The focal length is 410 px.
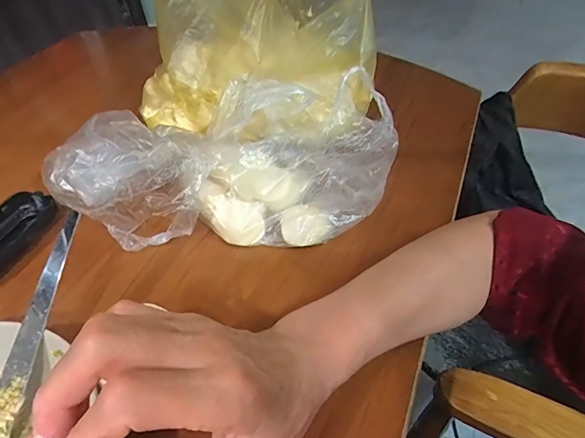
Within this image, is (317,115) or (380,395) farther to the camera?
(317,115)

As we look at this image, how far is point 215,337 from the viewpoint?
19.7cm

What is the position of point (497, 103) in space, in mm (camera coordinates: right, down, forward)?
(414, -233, 835)

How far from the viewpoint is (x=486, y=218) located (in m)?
0.355

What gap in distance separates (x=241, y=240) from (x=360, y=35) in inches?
9.93

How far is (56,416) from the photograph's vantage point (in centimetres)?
16.7

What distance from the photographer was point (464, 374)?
460 millimetres

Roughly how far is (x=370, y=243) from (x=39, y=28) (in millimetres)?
1173

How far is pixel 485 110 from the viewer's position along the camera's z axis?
831 millimetres

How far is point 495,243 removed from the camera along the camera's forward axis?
1.086 feet

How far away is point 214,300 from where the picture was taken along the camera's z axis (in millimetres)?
357

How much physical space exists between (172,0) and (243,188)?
0.873 ft

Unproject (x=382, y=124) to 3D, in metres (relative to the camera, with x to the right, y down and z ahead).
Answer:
(0.099, -0.104, 0.455)

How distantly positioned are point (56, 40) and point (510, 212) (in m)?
1.285

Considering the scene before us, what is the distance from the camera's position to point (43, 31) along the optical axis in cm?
113.2

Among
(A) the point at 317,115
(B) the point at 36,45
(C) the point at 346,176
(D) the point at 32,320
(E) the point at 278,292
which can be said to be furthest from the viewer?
(B) the point at 36,45

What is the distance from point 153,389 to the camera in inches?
6.36

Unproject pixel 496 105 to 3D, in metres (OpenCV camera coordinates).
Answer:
(0.411, -0.229, 0.832)

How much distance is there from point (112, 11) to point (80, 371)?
137.9 cm

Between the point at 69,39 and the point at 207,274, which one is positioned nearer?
the point at 207,274

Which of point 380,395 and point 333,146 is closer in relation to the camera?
point 380,395

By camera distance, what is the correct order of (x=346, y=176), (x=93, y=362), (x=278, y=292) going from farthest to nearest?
(x=346, y=176)
(x=278, y=292)
(x=93, y=362)

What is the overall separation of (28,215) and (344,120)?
13.56 inches
